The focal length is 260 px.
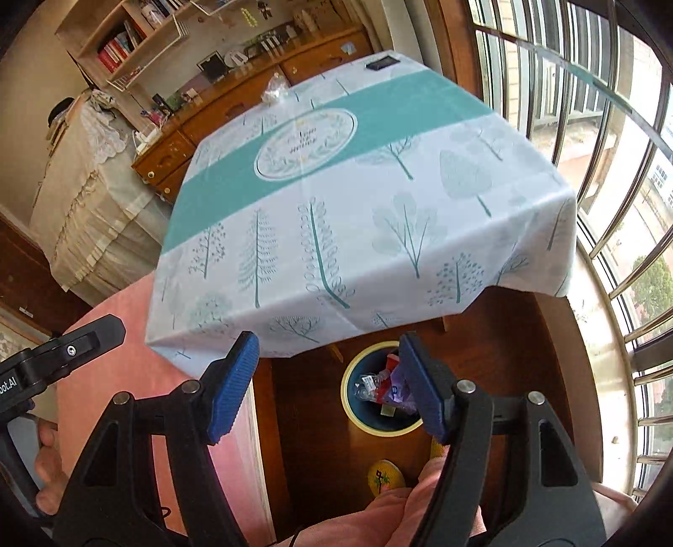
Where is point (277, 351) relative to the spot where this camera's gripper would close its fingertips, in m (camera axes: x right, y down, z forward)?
(-0.084, 0.104, 0.273)

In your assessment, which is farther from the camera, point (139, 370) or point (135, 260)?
point (135, 260)

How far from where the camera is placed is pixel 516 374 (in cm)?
61.9

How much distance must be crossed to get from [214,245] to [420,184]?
0.313m

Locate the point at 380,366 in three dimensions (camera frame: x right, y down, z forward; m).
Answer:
(0.151, 0.300, 0.714)

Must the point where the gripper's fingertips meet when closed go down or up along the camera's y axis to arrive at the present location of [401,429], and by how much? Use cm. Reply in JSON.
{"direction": "down", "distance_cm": 35.0}

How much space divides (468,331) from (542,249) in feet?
1.886

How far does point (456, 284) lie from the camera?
298 mm

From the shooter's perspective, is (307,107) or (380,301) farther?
(307,107)

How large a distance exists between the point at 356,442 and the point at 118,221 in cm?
153.6

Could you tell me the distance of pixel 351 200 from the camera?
31.1cm

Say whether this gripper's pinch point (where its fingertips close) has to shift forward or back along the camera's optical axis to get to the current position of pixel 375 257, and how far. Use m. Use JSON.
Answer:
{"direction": "forward", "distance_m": 0.132}

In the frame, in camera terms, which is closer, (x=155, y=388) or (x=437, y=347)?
(x=155, y=388)

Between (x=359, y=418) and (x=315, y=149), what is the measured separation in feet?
2.021

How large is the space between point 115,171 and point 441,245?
4.806 ft

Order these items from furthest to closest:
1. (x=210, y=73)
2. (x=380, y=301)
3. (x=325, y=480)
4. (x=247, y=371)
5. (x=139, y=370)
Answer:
(x=210, y=73) → (x=325, y=480) → (x=139, y=370) → (x=380, y=301) → (x=247, y=371)

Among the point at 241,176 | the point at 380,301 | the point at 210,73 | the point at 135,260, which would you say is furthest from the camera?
the point at 135,260

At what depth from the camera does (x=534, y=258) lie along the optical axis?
285mm

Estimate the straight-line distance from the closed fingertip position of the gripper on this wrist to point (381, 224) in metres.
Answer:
0.177

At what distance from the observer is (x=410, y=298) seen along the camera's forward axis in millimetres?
307

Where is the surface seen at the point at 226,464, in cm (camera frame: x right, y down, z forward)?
(-22.4, 43.9, 41.3)

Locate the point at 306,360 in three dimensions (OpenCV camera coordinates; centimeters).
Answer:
(-8.2, 35.7, 92.5)

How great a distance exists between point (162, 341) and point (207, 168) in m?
0.422

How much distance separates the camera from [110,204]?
0.973 meters

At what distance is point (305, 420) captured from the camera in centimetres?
81.0

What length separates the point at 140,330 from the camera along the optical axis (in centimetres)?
60.4

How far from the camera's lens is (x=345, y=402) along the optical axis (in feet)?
1.934
